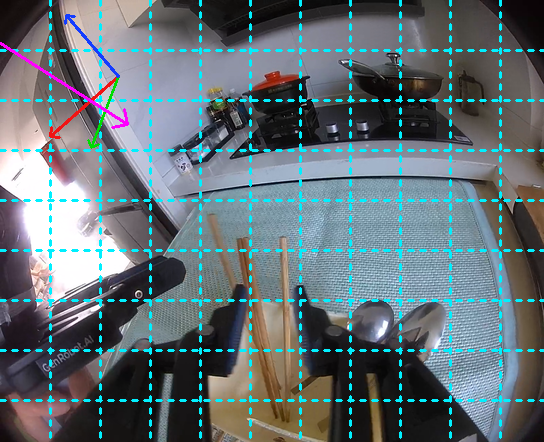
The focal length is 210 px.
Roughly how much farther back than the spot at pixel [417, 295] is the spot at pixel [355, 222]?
13.5 cm.
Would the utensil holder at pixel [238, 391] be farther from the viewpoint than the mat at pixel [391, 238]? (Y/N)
N.
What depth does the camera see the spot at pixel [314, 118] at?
67.1 cm.
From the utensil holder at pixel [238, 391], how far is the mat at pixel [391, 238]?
34.7 cm.
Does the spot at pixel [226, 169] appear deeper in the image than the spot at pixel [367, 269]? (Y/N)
Y.
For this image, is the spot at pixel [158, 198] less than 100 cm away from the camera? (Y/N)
Y.
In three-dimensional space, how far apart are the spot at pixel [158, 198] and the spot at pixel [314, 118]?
64.0 cm.
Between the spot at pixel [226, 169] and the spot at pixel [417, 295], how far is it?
57.6 cm.
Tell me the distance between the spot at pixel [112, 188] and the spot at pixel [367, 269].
103.2 cm.
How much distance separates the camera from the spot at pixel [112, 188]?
75.6 cm.
